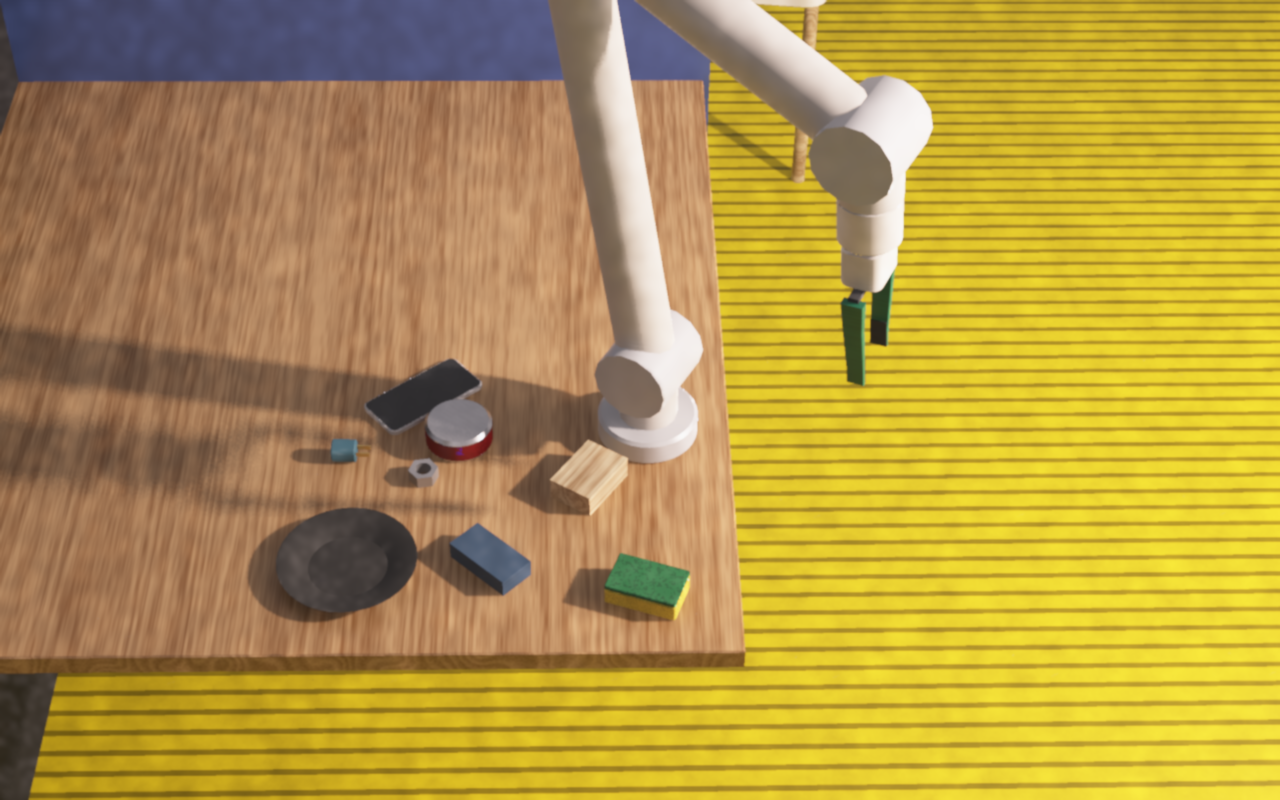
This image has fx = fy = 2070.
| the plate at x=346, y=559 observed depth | 8 feet |
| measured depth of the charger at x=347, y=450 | 8 feet |
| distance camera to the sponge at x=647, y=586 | 8 feet |
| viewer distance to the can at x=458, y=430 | 8 feet |
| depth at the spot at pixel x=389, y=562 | 8 feet |
